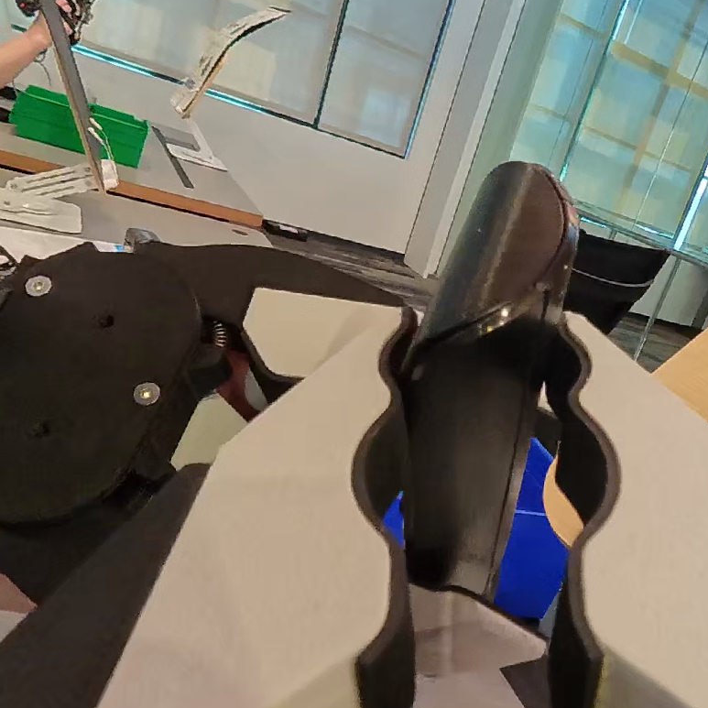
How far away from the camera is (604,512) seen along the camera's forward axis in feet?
0.269

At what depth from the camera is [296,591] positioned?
0.254ft

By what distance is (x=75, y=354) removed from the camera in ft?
0.622

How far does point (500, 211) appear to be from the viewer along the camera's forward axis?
11.2 centimetres

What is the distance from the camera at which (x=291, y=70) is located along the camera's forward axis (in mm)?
5090

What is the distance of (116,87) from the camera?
4.740 metres

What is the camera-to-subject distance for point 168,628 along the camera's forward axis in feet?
0.247
